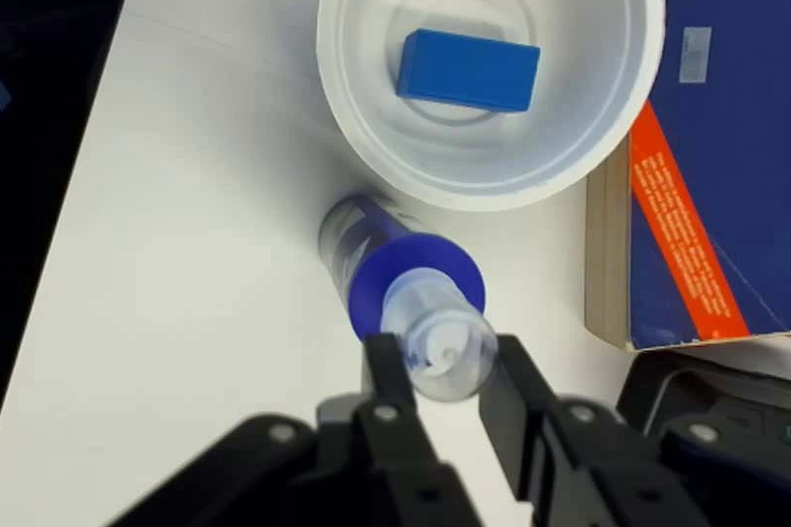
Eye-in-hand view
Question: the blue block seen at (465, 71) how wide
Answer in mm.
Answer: 31 millimetres

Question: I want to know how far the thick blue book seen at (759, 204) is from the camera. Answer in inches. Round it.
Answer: 14 inches

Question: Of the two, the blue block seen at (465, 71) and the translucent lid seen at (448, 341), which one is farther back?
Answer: The blue block

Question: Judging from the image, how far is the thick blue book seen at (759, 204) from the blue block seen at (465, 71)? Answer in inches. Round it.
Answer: 6 inches

